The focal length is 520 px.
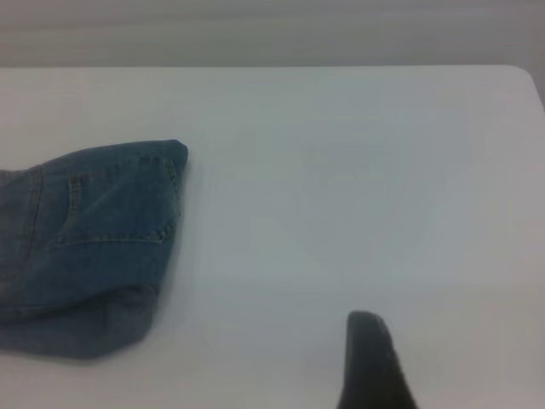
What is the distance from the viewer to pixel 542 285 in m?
0.443

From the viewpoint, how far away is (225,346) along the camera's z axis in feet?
1.392

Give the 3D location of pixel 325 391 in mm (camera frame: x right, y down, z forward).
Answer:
(44, 138, 395)

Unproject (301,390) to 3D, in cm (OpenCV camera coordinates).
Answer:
(2.6, 13.8, 39.7)

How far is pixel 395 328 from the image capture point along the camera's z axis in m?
0.424

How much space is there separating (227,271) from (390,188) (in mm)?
184

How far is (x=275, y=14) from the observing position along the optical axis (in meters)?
0.667

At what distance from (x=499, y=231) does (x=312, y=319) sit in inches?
7.68

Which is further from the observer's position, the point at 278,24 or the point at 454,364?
the point at 278,24

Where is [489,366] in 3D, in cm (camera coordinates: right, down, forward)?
(17.0, 12.0, 40.1)

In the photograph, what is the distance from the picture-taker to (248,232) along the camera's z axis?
19.52 inches

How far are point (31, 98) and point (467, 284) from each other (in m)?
0.547

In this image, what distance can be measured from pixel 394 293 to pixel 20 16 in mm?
609

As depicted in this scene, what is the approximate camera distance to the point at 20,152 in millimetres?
589

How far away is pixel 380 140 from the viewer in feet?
1.849

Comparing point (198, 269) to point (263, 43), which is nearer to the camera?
point (198, 269)

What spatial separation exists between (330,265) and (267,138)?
0.591 ft

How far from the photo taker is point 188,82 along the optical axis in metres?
0.652

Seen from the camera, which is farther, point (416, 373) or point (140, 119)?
point (140, 119)

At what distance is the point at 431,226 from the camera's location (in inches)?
19.17

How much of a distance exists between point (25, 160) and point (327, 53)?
404 mm
